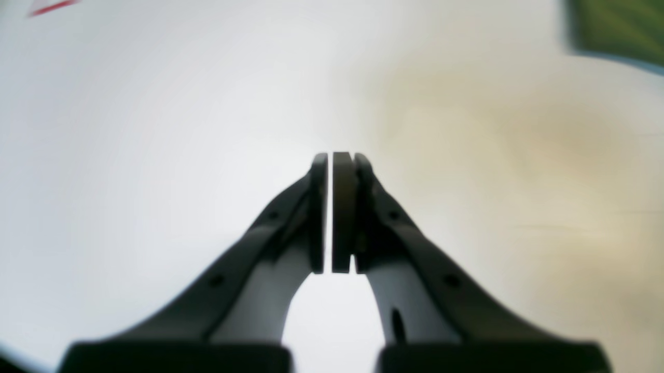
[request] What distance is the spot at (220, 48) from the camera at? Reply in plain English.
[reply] Close to 9.8 inches.
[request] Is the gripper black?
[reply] Yes, it's black.
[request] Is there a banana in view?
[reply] No, there is no banana in view.
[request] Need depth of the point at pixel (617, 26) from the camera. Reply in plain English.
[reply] 7.8 inches, roughly.
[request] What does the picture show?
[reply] A black two-fingered gripper is over a blurry, pale surface, with part of something dark green at the top right and a bit of red at the top left.
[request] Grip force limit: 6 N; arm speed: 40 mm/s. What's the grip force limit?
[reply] 6 N
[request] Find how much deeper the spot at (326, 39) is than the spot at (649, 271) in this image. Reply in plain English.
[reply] 3.3 inches.
